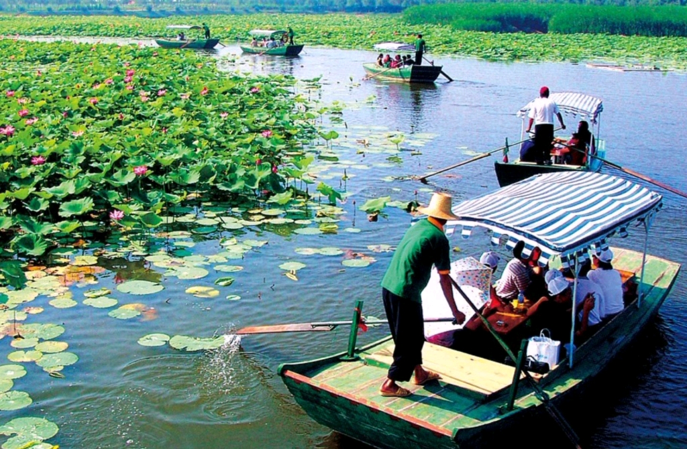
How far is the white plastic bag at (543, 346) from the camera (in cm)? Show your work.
Endpoints: (549, 331), (549, 368)
True span ≈ 28.5 cm
Span in the image = 368 - 331 = 37 px
Focal length ≈ 770 px
Depth = focal length * true span / span in the image = 770 * 28.5 / 37 = 593.1 cm
